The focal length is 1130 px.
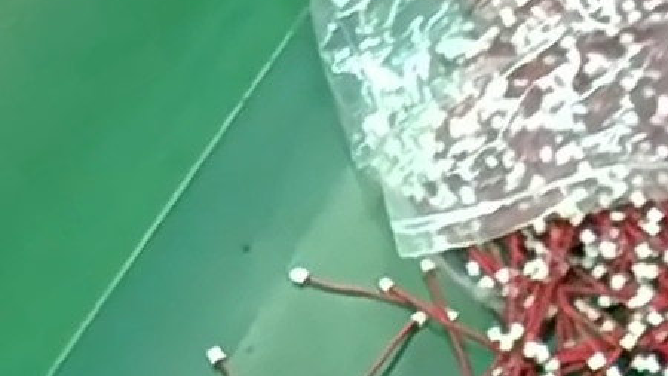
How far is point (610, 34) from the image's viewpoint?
16.84 inches

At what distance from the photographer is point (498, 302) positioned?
0.381m

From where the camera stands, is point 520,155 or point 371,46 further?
point 371,46

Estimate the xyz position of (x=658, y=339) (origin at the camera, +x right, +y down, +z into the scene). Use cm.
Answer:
(10.9, 5.1, 37.1)

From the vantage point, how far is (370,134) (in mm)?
430

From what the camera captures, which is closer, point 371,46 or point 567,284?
point 567,284

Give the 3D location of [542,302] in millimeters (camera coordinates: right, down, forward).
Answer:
(70, 39, 377)

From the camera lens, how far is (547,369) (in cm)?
37.0

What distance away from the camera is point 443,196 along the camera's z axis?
405mm

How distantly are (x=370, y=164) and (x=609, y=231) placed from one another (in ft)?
0.308

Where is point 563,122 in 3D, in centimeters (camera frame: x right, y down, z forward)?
(7.9, -2.3, 38.6)

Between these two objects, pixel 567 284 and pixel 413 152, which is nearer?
pixel 567 284

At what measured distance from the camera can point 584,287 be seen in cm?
38.2

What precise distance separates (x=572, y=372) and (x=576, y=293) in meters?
0.028

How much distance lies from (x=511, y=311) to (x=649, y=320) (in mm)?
46

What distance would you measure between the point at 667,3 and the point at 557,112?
0.092m

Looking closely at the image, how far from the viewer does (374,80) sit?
0.441 metres

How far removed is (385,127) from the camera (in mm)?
430

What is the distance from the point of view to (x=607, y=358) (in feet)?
1.199

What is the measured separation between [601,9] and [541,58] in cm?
3.9

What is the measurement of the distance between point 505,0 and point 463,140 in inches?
3.02
